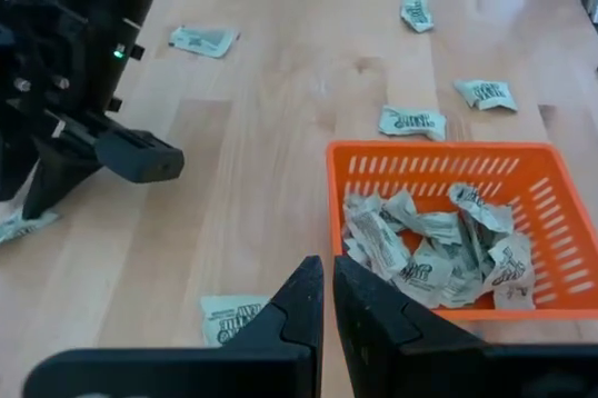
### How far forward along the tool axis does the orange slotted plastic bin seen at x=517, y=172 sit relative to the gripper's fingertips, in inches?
5.8 in

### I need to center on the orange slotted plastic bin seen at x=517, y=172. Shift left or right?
right

